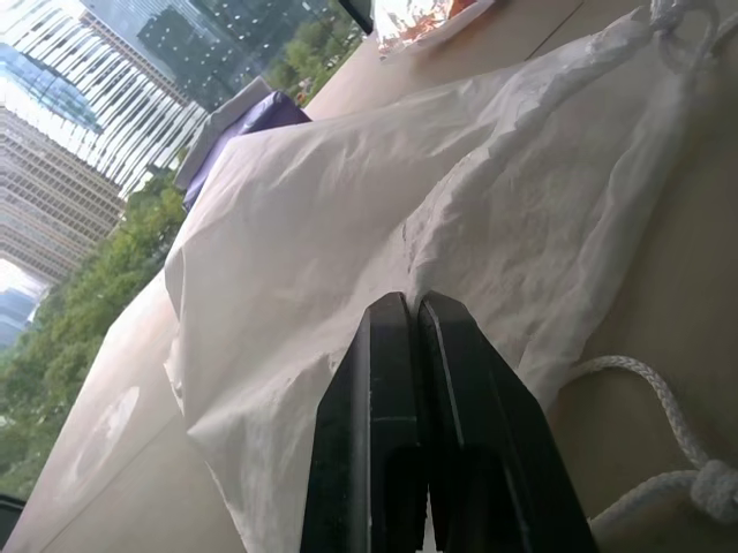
Work out how far point column 626, row 380 is from the camera's viewpoint.
A) 11.8 cm
B) 19.5 cm
C) 32.2 cm
D) 7.1 cm
A
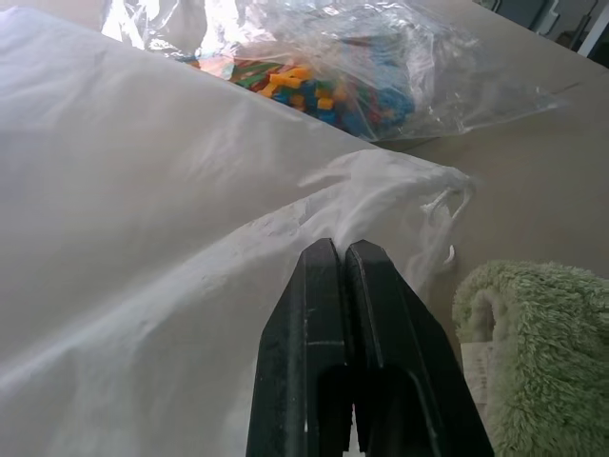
Work out how far point column 588, row 37 is from the camera's viewpoint.
A) 101.4 cm
B) 213.1 cm
A
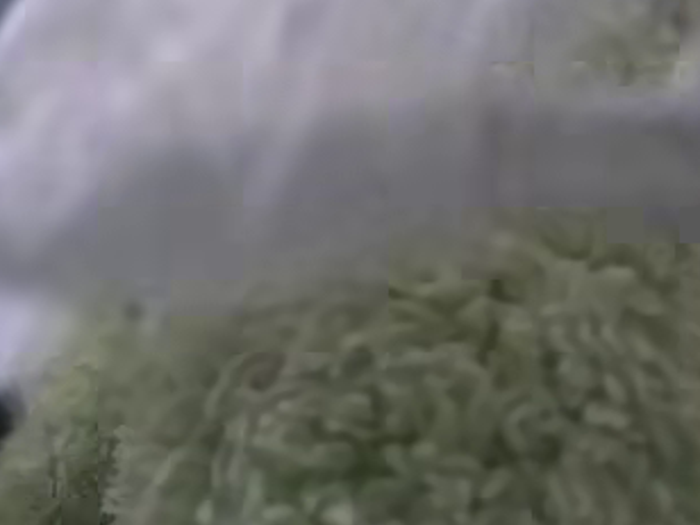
Work out how far point column 87, row 21 is from the camera's viewpoint.
A) 1.6 cm
B) 2.9 cm
C) 9.4 cm
D) 5.2 cm
C
